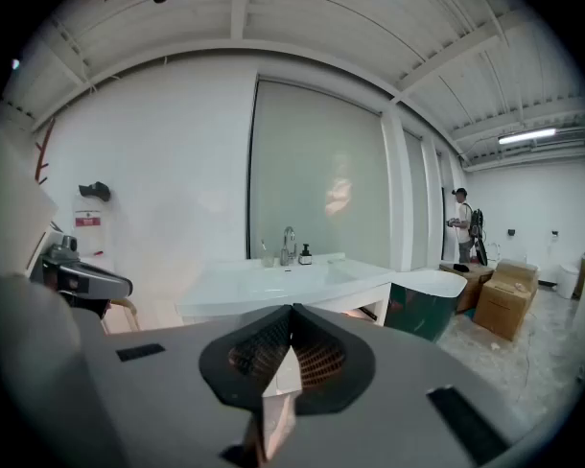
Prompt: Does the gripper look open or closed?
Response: It looks closed.

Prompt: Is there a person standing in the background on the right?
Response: Yes, there is.

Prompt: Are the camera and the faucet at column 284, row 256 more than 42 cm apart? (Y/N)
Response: Y.

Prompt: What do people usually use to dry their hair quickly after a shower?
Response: A hair dryer

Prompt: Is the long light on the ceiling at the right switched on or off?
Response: The ceiling light is switched on.

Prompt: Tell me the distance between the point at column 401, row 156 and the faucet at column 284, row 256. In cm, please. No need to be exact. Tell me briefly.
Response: ~178 cm

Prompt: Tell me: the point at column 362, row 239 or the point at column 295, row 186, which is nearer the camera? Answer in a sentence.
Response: The closer one is the point at column 295, row 186.

